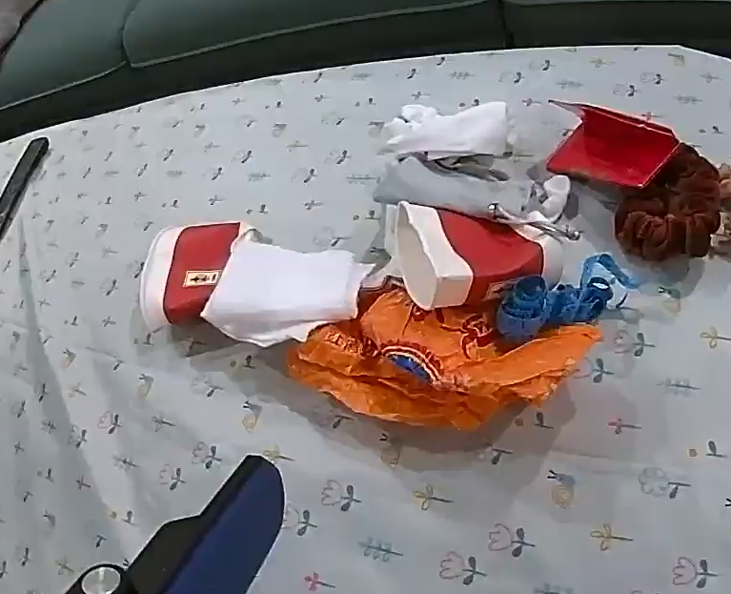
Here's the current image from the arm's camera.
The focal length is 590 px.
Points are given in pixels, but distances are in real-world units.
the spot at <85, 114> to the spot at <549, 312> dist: 115.7 cm
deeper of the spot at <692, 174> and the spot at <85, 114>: the spot at <85, 114>
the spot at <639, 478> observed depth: 27.5 cm
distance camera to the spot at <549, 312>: 31.1 cm
